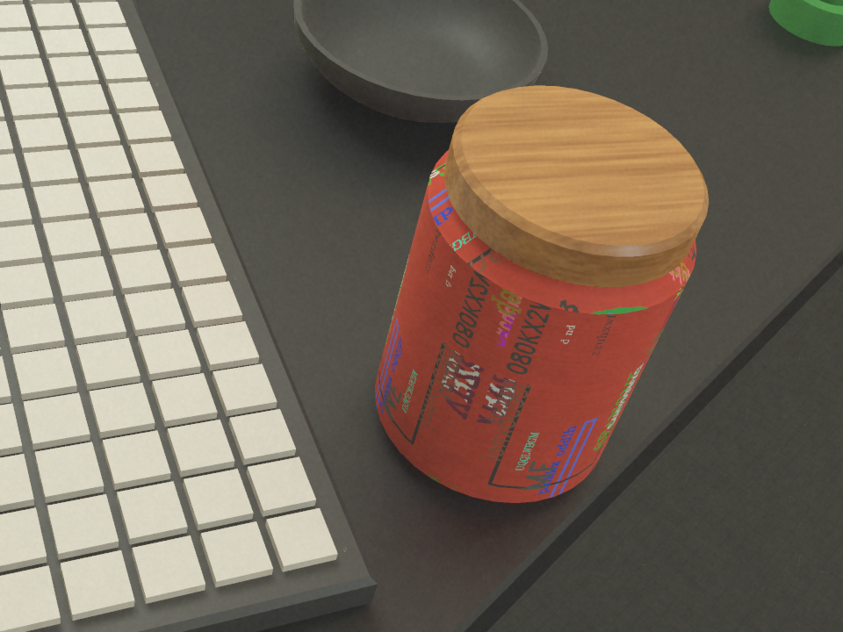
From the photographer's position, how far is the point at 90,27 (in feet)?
1.620

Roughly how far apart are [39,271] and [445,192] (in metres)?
0.143

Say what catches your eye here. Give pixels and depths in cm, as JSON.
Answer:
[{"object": "bowl", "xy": [421, 52], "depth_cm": 55.2}]

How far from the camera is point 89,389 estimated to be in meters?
0.365

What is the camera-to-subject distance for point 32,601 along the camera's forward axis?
0.310 metres

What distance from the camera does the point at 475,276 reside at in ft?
1.057

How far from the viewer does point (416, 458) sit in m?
0.377

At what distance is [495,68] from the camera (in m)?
0.547

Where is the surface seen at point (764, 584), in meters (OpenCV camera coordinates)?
(0.442, 0.346, 1.553)

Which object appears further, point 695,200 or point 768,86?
point 768,86

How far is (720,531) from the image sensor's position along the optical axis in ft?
5.249

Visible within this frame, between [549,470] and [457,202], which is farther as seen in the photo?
[549,470]

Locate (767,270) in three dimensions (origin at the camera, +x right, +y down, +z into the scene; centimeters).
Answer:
(14.3, -1.9, 49.7)

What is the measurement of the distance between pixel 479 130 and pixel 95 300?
141mm

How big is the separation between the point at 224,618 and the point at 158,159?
188 millimetres

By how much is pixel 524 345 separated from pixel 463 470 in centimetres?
5.9

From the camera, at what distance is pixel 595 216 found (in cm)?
31.5

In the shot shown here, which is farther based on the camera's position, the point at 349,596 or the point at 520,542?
the point at 520,542
